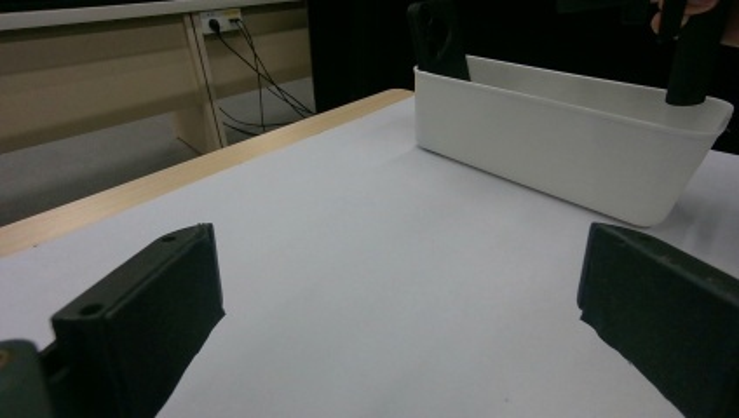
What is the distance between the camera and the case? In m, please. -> 0.419 m.
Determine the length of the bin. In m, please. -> 0.258 m.
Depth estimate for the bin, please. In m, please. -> 0.335 m.
